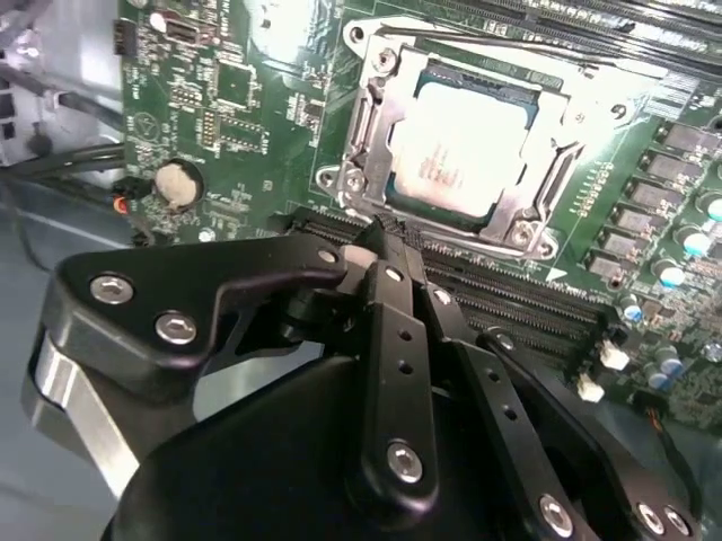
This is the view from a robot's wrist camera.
- the point at x=254, y=264 vs the green board at pixel x=226, y=90 closest: point at x=254, y=264
- the point at x=482, y=267 rearward offset from the point at x=323, y=38 (millimetres): 29
- the lowered cpu cover at pixel x=364, y=134 depth (from camera) (millimetres): 169
- depth reading for the point at x=534, y=274 (millimetres): 187
- closer to camera (the point at x=155, y=296 vs the point at x=641, y=236): point at x=155, y=296
- lens-to-point at x=651, y=322 distance (millimetres): 185
